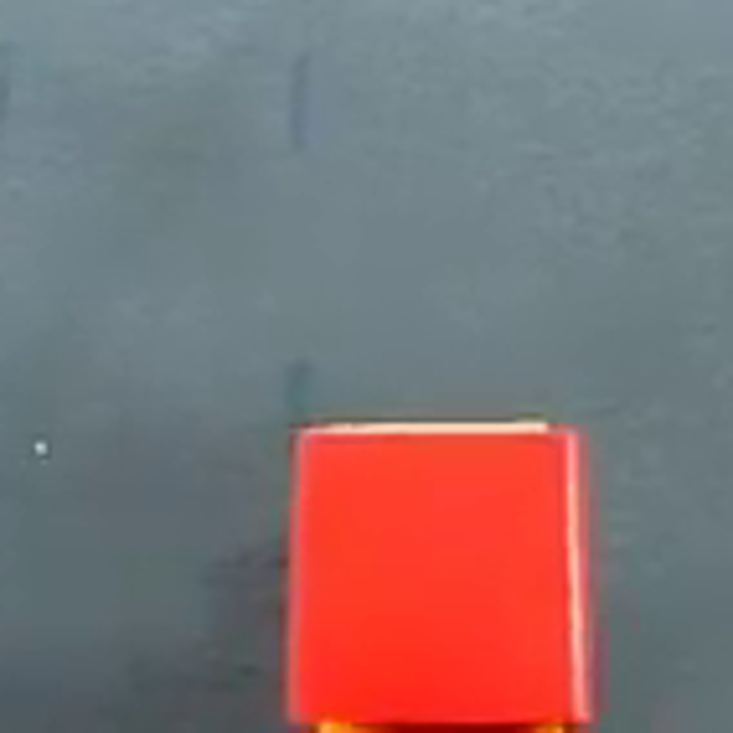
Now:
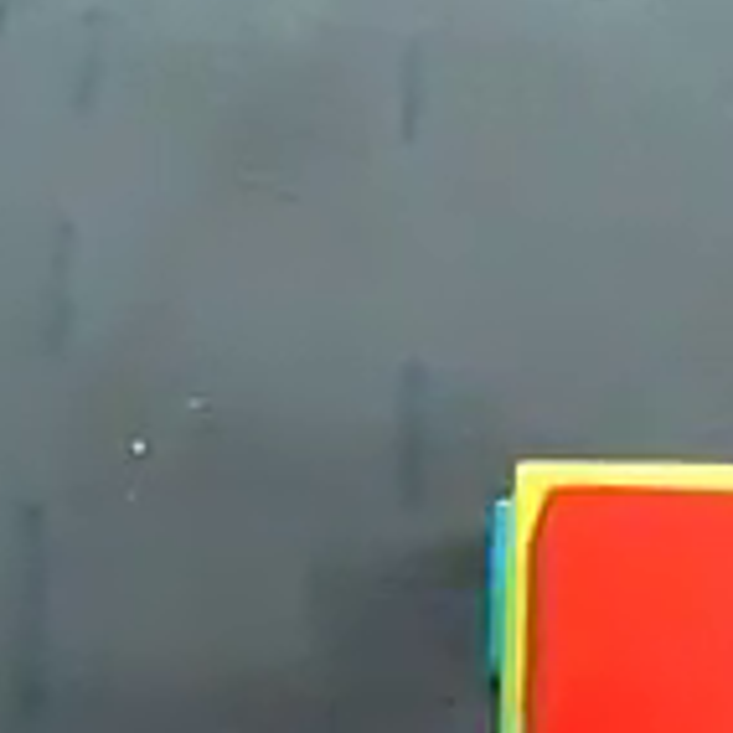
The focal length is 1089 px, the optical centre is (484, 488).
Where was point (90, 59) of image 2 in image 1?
[5, 86]
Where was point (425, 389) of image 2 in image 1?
[313, 385]
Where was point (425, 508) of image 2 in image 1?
hidden
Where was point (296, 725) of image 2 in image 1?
[192, 710]
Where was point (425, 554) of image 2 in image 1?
hidden
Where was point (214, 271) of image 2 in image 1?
[116, 281]
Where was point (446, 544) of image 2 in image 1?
hidden
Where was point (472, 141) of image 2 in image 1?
[360, 147]
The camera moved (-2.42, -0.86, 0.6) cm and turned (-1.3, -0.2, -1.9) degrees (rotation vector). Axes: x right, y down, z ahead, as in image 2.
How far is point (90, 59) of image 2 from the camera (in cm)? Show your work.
In image 1: (5, 86)
Lens distortion: too large to triangulate
Depth ≈ 25.8 cm
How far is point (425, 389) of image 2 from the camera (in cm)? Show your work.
In image 1: (313, 385)
Lens distortion: small
Without the rotation = (313, 385) rotated by (1.3, 0.2, 1.9) degrees = (320, 355)
Shift in x = 320 − 425 = -105 px
Pixels from centre = 320 − 484 = -164 px
Depth = (focal length × move right − pixels from centre × move ahead) / shift = (1089 × (-2.42) − (-164) × 0.6) / (-105) = (-2635.38 − (-98.4)) / (-105) = -2536.98 / (-105) = 24.2 cm
